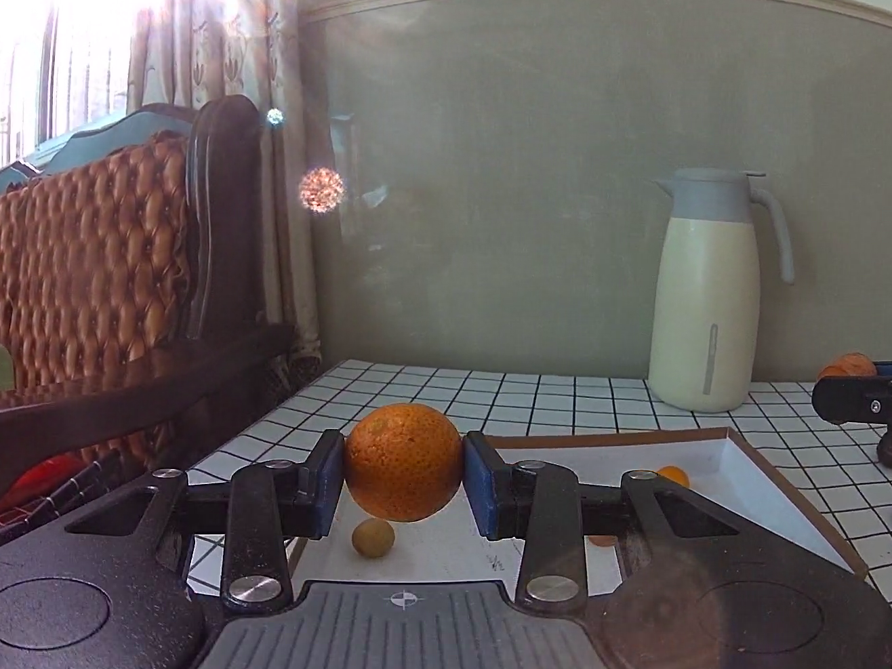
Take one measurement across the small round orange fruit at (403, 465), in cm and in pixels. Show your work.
Actual size ~ 3.3 cm
Opposite edges: (403, 403), (403, 521)
Size in pixels = 521 - 403 = 118 px
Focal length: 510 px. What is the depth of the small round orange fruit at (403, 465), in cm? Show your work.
Depth = focal length * actual size / size in pixels = 510 * 3.3 / 118 = 14.3 cm
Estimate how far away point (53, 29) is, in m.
1.055
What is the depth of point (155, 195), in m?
0.641
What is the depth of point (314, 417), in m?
0.563
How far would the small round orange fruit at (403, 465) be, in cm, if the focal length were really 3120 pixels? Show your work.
Depth = focal length * actual size / size in pixels = 3120 * 3.3 / 118 = 87.3 cm
